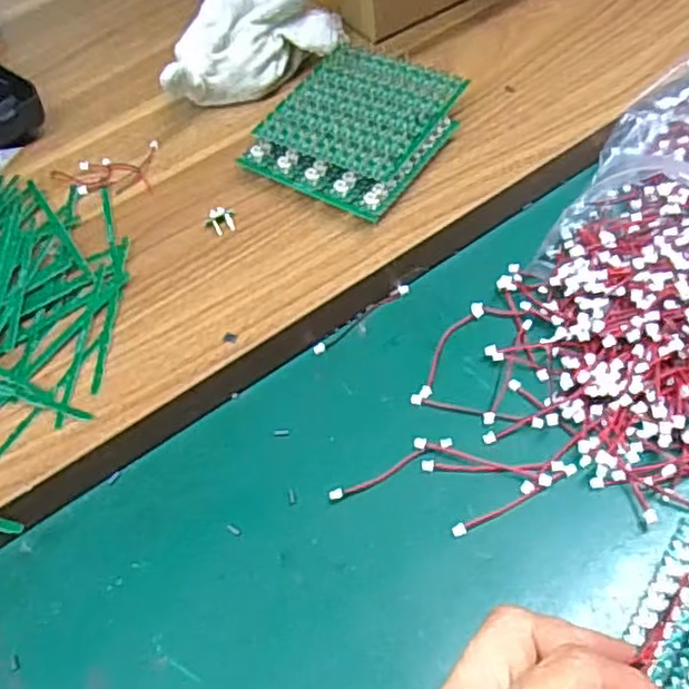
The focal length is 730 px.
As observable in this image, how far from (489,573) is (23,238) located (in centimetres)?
27.5

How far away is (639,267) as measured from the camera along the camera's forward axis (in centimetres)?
31.9

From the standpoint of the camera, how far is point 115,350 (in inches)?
13.06

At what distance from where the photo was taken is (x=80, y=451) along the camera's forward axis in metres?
0.305

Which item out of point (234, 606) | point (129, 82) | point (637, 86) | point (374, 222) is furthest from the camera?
point (129, 82)

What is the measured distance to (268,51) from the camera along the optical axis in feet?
1.327

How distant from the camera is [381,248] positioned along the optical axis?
35.0 centimetres

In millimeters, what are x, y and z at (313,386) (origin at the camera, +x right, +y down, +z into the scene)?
(-14, 20, 340)

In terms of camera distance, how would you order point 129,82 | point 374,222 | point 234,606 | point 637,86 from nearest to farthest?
point 234,606, point 374,222, point 637,86, point 129,82

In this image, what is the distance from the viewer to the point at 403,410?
1.078ft

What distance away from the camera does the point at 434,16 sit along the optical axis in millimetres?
452

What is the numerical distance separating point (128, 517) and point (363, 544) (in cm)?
10.2

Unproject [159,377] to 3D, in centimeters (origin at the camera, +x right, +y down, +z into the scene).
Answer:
(-8.1, 1.5, 32.2)

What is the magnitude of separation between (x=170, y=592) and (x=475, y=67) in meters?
0.322

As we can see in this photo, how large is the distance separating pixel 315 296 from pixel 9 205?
177 mm

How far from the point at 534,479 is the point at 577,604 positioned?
0.165 feet

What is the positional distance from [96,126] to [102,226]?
0.085m

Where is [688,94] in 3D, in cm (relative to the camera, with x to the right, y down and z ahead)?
(18.9, -13.8, 39.8)

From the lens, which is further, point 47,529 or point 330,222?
point 330,222

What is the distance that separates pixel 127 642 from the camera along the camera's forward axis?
28.6cm

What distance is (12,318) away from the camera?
34.1cm

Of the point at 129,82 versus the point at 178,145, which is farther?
the point at 129,82
